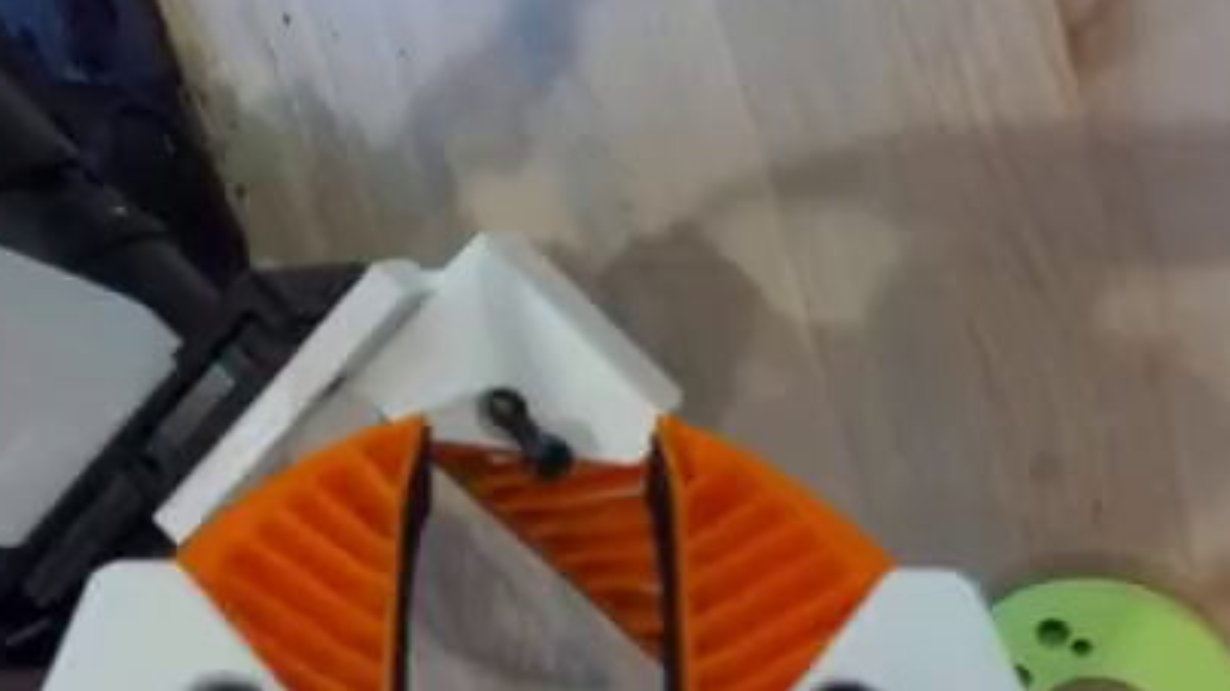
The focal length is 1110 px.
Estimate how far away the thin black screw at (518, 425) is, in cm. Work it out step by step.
Physical size ~ 2.2 cm
Edge pixels: (487, 392), (564, 474)
Apparent size = sqrt((564 - 487)**2 + (474 - 392)**2) = 112 px
Depth = focal length * physical size / apparent size = 1110 * 2.2 / 112 = 21.8 cm
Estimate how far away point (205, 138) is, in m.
0.427
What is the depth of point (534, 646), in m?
0.424
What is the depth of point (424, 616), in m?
0.437
